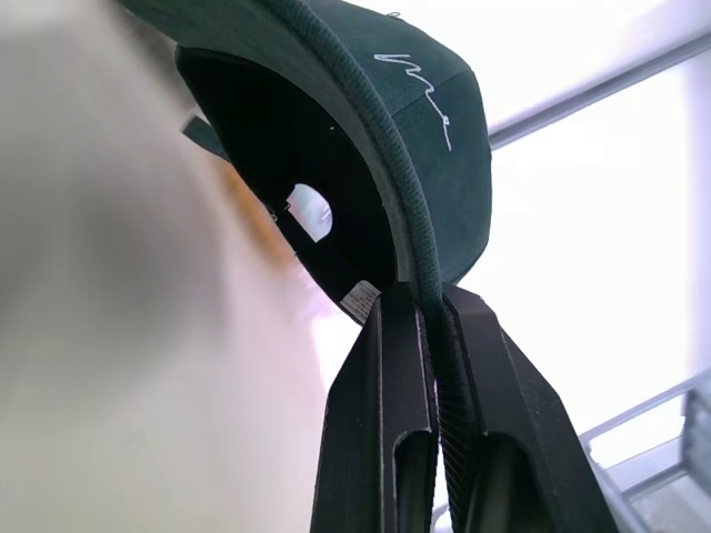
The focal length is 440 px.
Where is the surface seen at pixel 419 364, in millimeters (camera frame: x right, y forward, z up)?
(11, 67, -15)

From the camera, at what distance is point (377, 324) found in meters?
0.077

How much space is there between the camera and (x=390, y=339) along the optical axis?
7.2 cm

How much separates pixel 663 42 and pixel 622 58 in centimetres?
8.2

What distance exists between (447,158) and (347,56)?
88 mm

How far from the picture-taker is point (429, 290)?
0.083 m

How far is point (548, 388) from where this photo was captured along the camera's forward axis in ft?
0.216

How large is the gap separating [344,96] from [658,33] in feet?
3.408

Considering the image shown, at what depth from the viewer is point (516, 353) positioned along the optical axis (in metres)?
0.070

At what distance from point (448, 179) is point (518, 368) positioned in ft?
0.332

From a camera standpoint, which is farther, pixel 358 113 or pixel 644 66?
pixel 644 66

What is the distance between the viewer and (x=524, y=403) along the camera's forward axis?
62mm

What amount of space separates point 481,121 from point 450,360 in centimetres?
12.5

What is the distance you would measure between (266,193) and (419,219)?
6.92 inches

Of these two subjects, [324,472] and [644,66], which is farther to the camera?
[644,66]

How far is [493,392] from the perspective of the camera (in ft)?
0.206

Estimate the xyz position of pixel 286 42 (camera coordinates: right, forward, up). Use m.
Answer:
(-0.012, 0.081, 0.041)

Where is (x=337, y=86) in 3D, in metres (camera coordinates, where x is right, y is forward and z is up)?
(-0.002, 0.076, 0.032)

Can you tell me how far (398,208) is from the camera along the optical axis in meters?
0.081

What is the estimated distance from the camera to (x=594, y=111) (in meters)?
0.881
